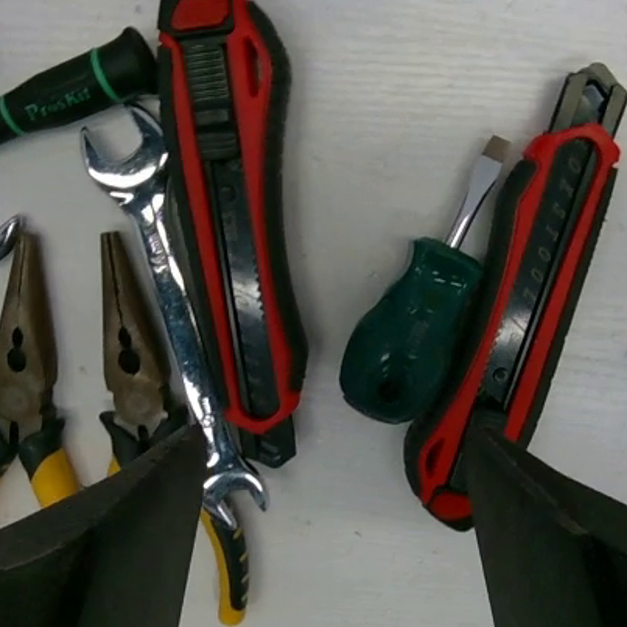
Say whether the arm needs to shift left or right to align with the green-handled screwdriver near (103, 78).
Answer: Left
Say whether the arm needs to shift left or right to align with the green screwdriver near (400, 347).
Answer: Right
Say whether the arm needs to shift left or right to align with the pliers near (143, 416).
Answer: Left
Tell me how much farther the gripper must advance to line up with the green-handled screwdriver near (103, 78). Use mm.
Answer: 102 millimetres
How far ahead of your fingertips is the green screwdriver near (400, 347), counting only the way the gripper faces? Use mm.
Answer: 47 millimetres
Depth reading at the pliers near (143, 416)? Use mm.
Answer: 220 millimetres
